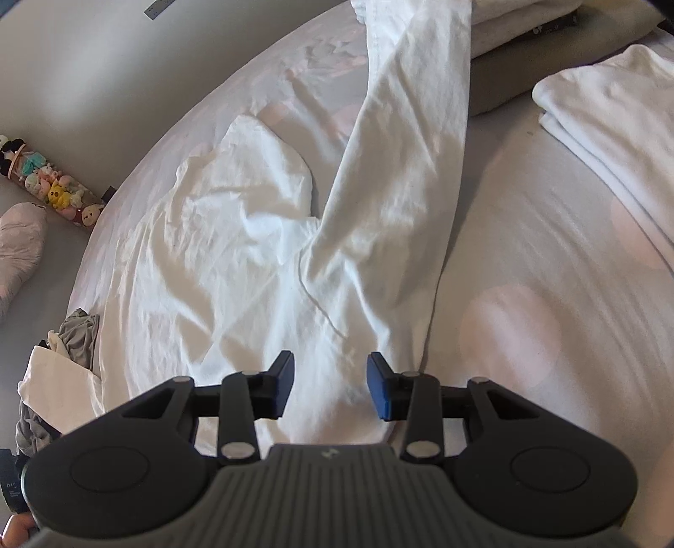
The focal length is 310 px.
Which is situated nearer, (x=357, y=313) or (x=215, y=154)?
(x=357, y=313)

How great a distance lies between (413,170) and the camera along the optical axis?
0.23 m

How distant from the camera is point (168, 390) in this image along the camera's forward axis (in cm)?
8.1

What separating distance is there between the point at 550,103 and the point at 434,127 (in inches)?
4.53

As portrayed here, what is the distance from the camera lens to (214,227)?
41.8 cm

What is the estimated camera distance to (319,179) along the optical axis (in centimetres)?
34.0

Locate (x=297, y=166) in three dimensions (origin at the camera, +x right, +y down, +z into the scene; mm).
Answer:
(-43, -148, 374)

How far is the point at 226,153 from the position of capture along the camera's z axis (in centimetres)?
51.5

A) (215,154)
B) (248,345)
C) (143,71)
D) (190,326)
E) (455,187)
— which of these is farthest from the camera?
(143,71)

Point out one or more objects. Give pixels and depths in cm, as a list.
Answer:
- bedsheet (527, 295): 18.1 cm

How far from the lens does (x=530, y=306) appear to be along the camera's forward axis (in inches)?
6.97

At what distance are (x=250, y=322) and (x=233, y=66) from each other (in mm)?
1781

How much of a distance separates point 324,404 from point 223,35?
1.89 metres

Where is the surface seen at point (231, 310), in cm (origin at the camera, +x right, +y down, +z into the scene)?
(-10.5, 2.6, 32.0)

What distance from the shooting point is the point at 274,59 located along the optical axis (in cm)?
71.6

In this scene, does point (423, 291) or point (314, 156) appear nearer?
point (423, 291)

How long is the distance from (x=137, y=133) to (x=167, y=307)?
5.908ft

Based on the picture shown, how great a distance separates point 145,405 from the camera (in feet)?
0.24
